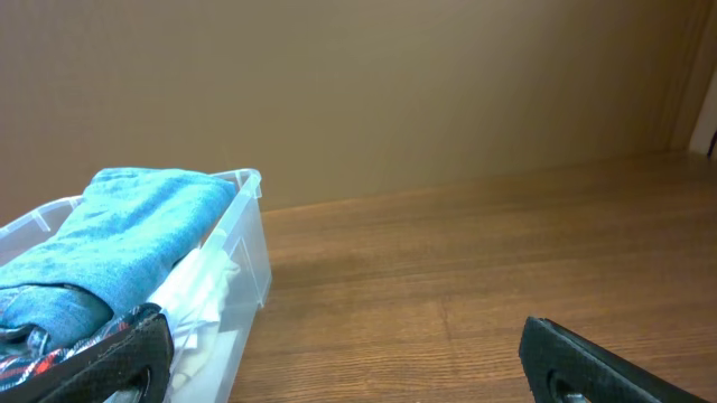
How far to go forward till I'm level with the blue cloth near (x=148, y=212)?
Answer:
25.0 cm
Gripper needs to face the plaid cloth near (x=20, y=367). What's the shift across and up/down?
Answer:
20.1 cm to the left, 11.0 cm down
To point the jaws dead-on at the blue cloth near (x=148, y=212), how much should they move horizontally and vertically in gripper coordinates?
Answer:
20.8 cm to the left, 9.0 cm down
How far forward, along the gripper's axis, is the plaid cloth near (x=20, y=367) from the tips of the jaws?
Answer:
8.2 cm
